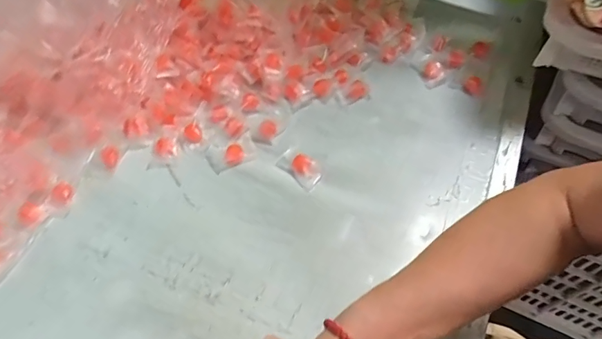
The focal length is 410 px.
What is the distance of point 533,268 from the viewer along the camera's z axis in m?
0.294

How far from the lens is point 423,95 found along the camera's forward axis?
547 millimetres

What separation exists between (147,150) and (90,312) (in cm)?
19.2

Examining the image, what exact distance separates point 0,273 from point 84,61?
0.249m

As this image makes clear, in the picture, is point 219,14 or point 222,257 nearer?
point 222,257

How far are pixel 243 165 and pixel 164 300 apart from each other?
0.171 meters

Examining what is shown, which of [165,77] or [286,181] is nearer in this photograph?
[286,181]

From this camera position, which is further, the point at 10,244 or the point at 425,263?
the point at 10,244

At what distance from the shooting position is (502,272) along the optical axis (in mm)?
294

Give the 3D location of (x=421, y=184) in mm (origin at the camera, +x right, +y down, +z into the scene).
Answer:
(137, 17, 472)

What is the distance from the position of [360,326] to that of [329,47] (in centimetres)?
40.2

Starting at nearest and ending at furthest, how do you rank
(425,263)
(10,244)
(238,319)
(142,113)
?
(425,263) < (238,319) < (10,244) < (142,113)

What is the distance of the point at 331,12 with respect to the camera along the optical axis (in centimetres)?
58.7

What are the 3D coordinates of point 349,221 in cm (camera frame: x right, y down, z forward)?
(5.2, 5.7, 44.9)

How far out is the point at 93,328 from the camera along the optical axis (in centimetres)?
41.1

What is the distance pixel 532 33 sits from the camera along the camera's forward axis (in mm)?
557

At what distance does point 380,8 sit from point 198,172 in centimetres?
35.0

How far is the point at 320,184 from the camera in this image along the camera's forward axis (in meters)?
0.472

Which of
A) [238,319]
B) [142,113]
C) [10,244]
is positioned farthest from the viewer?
[142,113]

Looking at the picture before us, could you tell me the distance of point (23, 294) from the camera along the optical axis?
435 mm

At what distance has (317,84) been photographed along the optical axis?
0.544 m

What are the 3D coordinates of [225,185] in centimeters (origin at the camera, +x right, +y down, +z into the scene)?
(-8.8, 1.9, 48.0)

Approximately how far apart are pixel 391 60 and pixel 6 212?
50.9 cm
